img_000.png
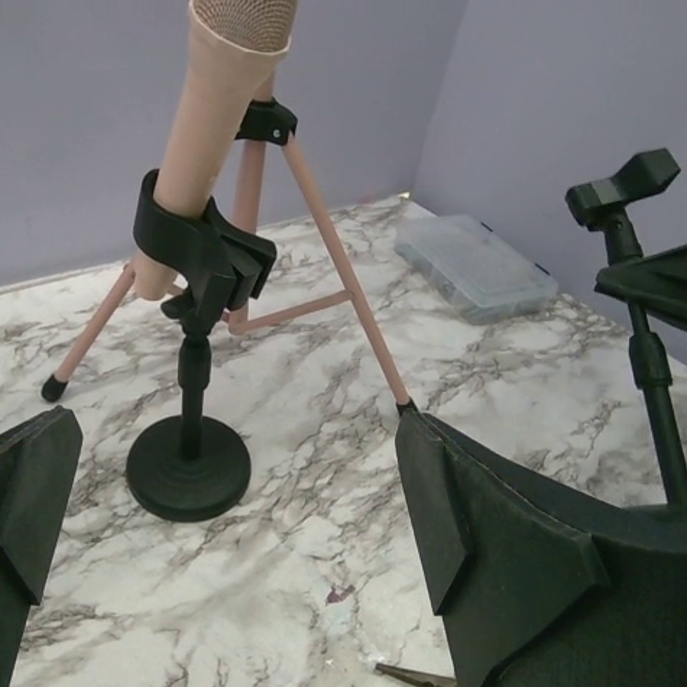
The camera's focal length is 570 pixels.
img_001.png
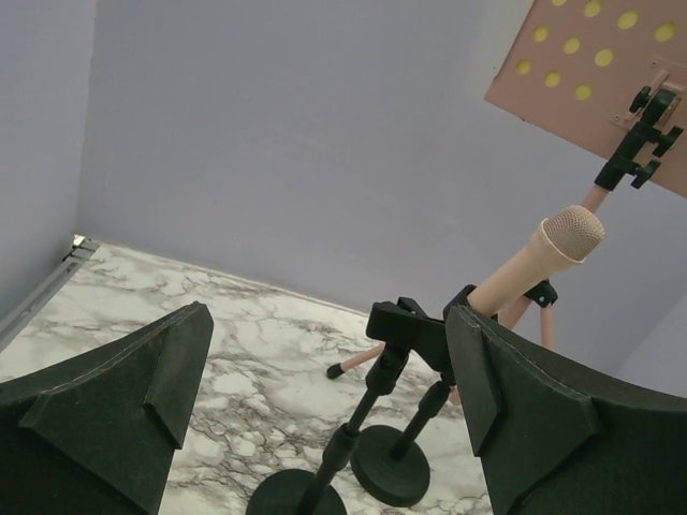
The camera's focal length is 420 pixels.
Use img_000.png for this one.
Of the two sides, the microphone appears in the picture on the left.
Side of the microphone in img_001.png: right.
